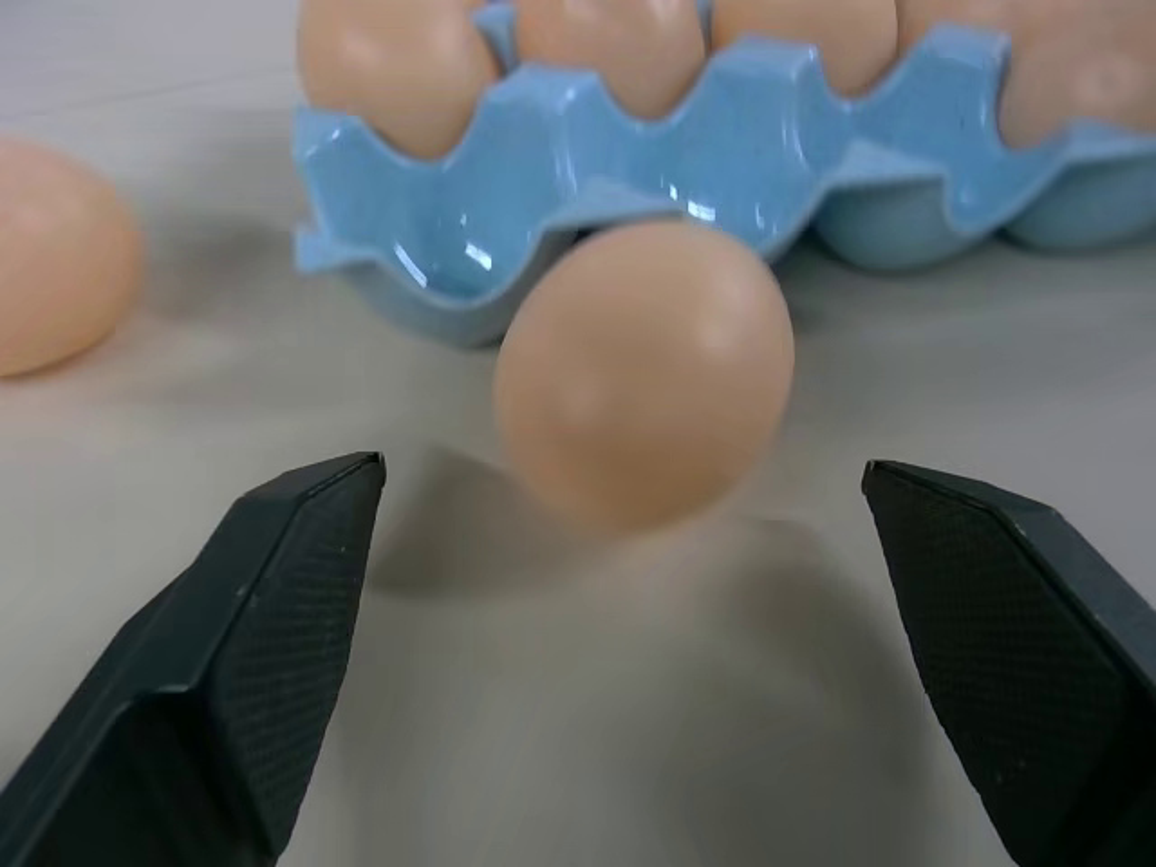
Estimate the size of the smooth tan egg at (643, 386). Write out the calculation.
Physical size ≈ 4.1 cm
Opposite edges: (643, 224), (643, 528)
Size in the image = 528 − 224 = 304 px
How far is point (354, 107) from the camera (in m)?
0.143
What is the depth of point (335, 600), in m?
0.082
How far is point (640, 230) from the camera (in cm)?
9.5
